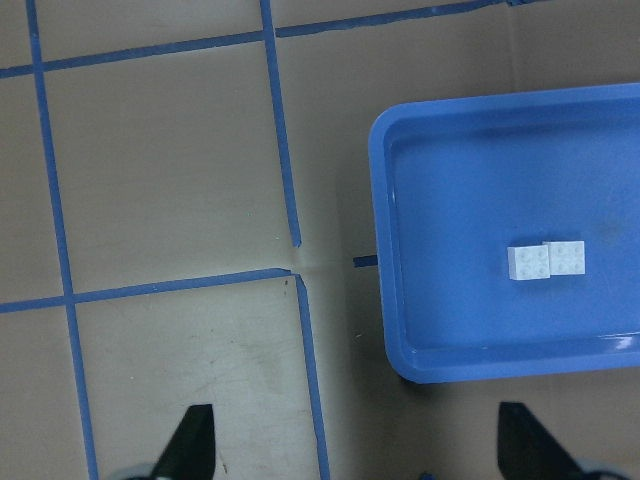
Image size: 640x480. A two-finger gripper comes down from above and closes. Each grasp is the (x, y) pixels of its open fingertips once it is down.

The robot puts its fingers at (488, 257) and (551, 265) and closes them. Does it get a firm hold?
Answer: No

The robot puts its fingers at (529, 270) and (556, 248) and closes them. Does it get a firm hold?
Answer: No

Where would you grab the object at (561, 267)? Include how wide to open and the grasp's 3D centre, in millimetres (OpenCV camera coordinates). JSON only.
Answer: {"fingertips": [[540, 231], [545, 285]], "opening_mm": 53, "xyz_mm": [217, 19, 459]}

